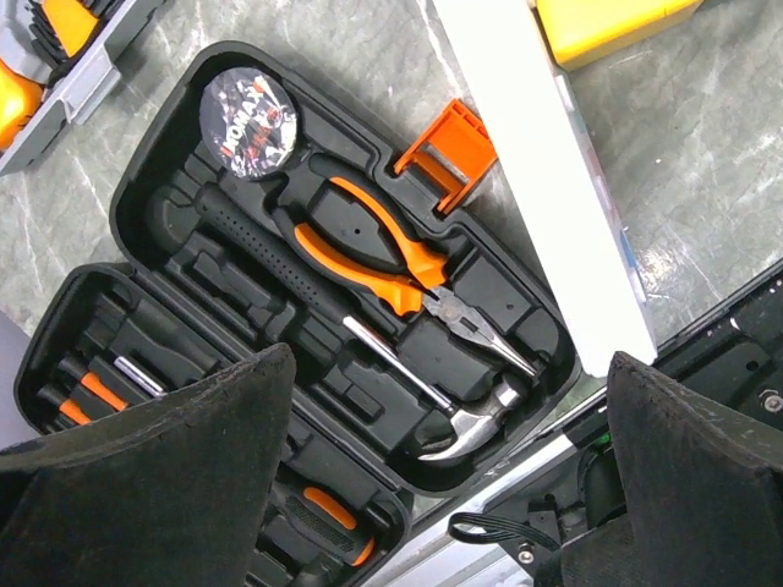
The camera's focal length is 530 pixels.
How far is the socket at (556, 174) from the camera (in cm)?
19.6
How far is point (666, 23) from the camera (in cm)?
22.5
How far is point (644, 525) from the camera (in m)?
0.114
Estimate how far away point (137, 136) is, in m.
0.307
